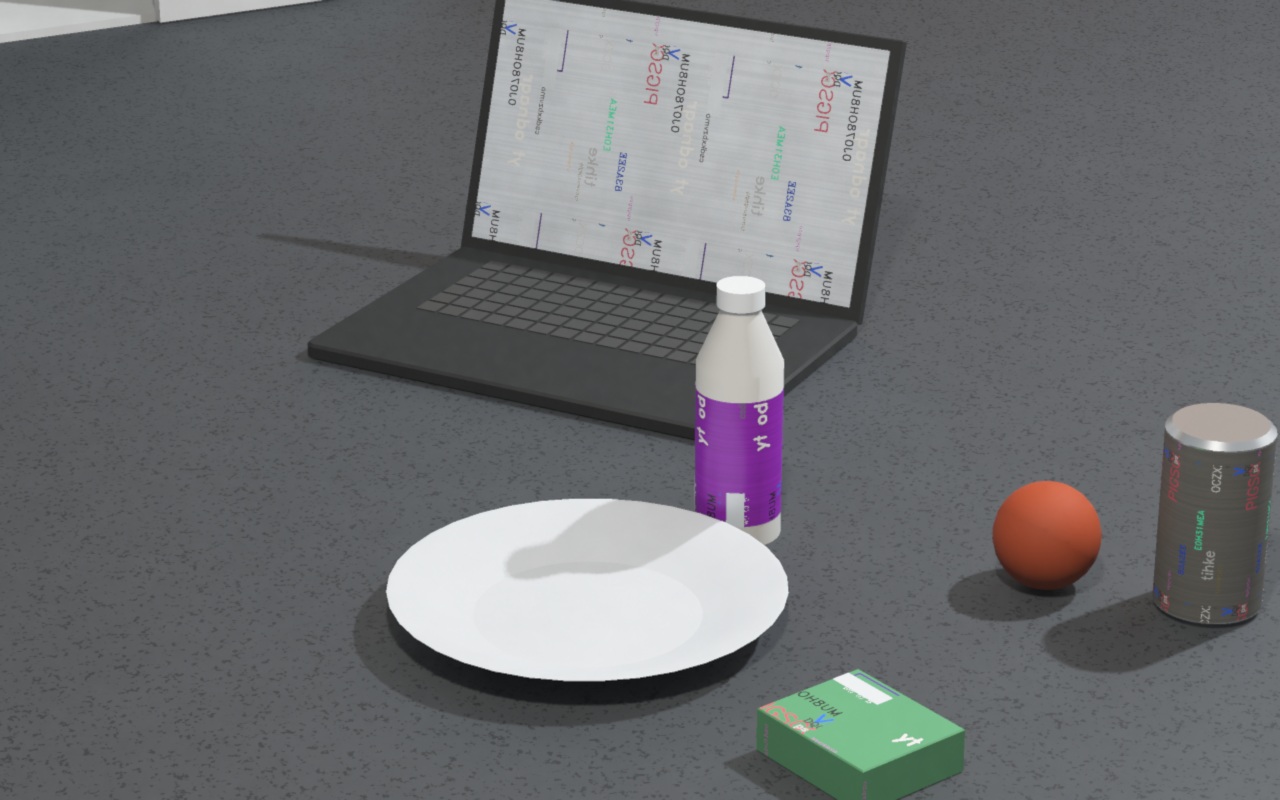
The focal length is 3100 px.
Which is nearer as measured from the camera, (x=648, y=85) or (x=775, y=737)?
(x=775, y=737)

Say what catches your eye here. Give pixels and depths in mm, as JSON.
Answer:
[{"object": "laptop", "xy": [645, 208], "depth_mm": 2355}, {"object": "can", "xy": [1214, 514], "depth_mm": 1832}]

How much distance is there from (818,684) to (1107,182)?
3.026 ft

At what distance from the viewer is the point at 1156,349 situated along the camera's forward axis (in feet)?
7.435

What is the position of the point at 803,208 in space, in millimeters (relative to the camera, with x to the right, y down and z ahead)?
(121, -142, 2298)

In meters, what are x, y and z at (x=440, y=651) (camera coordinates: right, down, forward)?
(-0.115, 0.145, 1.786)

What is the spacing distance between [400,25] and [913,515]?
118.0 cm

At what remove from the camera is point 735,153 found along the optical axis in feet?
7.614

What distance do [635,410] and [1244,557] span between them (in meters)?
0.471

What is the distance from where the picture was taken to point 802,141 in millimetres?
2296

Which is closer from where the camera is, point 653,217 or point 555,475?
point 555,475

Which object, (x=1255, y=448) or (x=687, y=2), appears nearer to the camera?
(x=1255, y=448)

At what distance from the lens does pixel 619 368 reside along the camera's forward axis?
2.201 meters

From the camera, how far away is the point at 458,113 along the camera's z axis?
9.090ft

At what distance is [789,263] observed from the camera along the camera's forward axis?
2305 mm

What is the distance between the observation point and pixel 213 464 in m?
2.079

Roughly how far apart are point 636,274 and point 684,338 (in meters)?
0.127

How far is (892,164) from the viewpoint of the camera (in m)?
2.644
